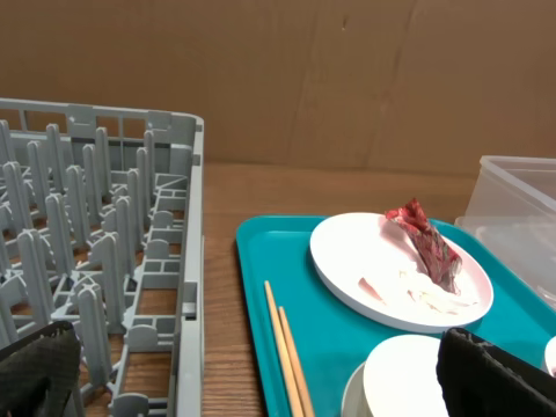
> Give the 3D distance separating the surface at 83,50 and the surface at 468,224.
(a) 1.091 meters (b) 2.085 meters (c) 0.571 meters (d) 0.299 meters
c
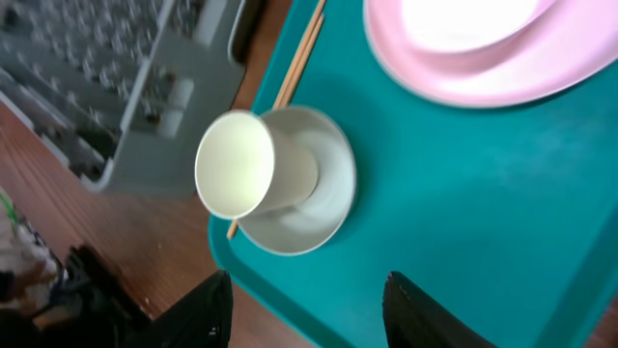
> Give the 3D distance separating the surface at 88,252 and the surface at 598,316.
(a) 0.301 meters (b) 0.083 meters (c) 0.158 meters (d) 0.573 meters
d
